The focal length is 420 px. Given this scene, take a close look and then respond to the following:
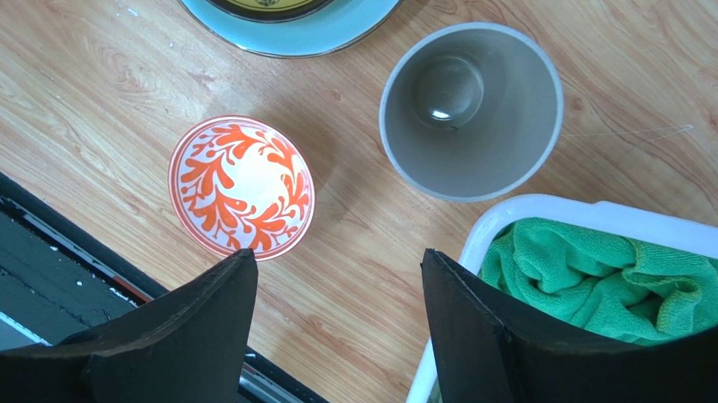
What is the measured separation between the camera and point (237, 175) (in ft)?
1.16

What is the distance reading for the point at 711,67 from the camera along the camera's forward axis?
307 millimetres

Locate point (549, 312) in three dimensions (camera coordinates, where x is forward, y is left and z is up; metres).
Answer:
(0.298, -0.134, -0.078)

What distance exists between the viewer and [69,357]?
0.05m

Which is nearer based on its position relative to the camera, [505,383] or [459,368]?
[505,383]

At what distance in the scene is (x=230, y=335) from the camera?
11.1cm

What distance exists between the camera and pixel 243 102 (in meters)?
0.35

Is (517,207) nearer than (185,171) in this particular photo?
Yes

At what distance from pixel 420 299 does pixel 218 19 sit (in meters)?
0.29

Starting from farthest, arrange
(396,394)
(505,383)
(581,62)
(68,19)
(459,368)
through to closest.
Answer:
(396,394)
(68,19)
(581,62)
(459,368)
(505,383)

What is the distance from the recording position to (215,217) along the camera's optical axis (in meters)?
0.34

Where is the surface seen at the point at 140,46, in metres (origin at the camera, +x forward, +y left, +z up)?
(0.339, 0.181, 0.128)

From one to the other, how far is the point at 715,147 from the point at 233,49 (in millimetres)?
375

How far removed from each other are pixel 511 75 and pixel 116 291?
1.375ft

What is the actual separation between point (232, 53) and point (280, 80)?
1.75 inches

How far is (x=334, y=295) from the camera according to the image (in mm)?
401

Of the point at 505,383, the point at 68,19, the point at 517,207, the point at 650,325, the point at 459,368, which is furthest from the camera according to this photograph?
the point at 68,19

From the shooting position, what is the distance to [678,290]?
0.27 m

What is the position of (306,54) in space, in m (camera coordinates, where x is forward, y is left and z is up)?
(0.295, 0.037, 0.104)

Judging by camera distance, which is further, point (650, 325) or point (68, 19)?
point (68, 19)

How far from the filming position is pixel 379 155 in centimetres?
35.1

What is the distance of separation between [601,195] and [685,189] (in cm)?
6.1
